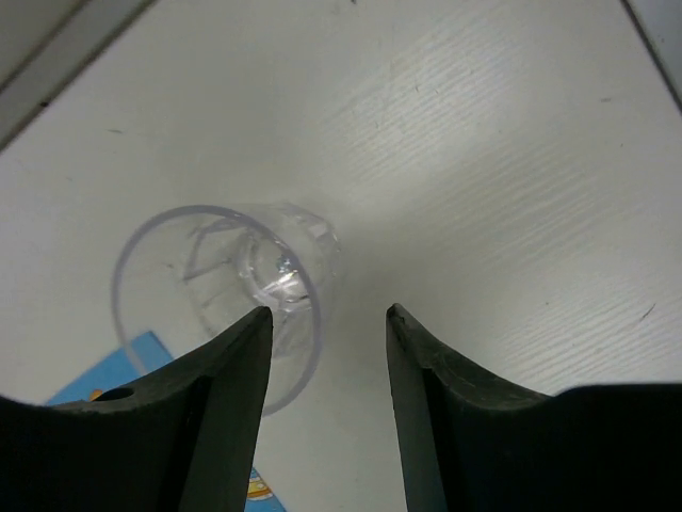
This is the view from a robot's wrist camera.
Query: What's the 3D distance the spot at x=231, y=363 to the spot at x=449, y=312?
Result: About 16.1 cm.
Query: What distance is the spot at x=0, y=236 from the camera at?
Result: About 27.9 cm.
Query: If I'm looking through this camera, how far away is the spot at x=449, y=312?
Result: About 23.3 cm.
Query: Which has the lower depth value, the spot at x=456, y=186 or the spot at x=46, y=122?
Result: The spot at x=456, y=186.
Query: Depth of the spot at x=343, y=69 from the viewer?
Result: About 21.6 cm.
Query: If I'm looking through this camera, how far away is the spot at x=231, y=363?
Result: About 9.6 cm.
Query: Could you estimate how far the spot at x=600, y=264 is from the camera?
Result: About 21.4 cm.
